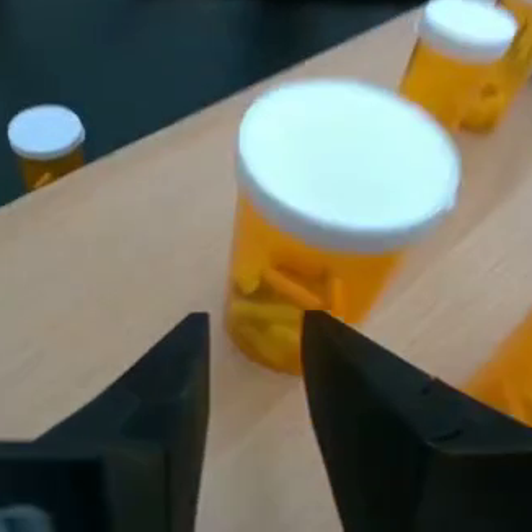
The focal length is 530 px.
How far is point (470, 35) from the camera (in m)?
0.149
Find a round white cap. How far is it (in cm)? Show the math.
Position in the image: (348, 157)
Endpoints: (239, 157), (457, 175)
Size in pixels = sqrt((457 - 239)**2 + (175 - 157)**2) = 219 px
Actual size ~ 4.4 cm
Distance from the camera = focal length * actual size / size in pixels = 530 * 4.4 / 219 = 10.6 cm
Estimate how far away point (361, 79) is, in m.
0.240
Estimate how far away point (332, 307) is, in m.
0.120
